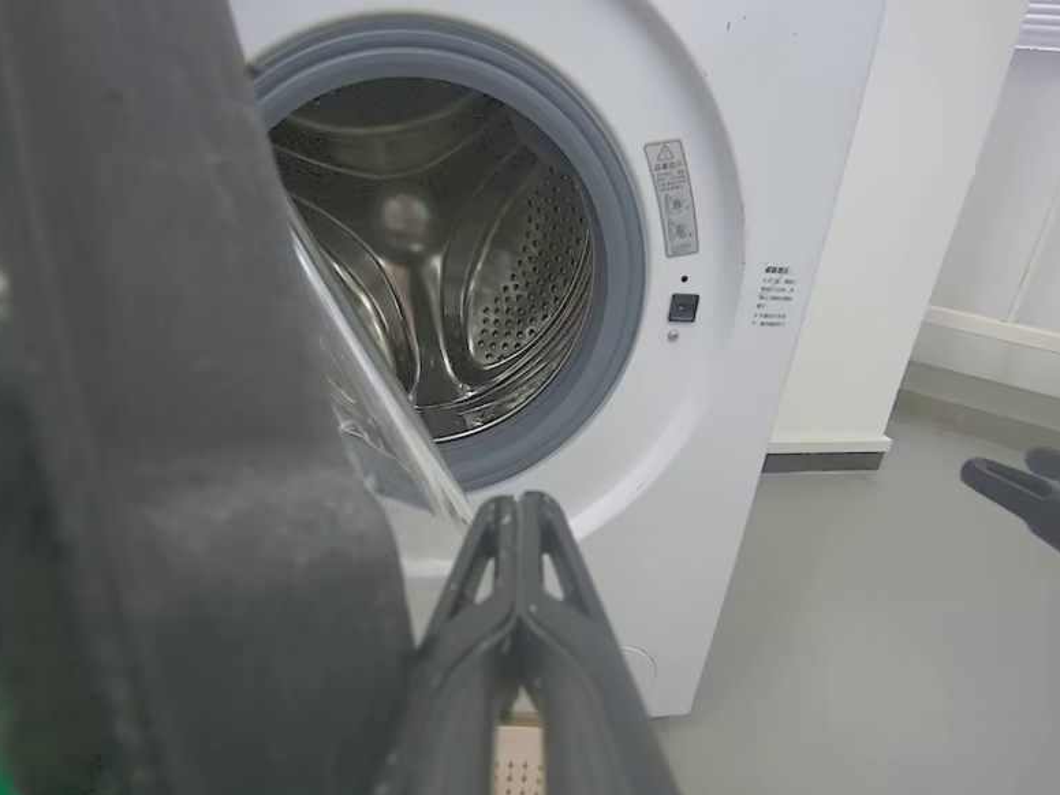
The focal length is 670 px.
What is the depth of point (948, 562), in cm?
106.7
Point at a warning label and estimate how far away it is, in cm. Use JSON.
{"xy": [668, 165], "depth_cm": 47.0}
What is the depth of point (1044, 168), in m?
1.41
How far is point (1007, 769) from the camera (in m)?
0.73
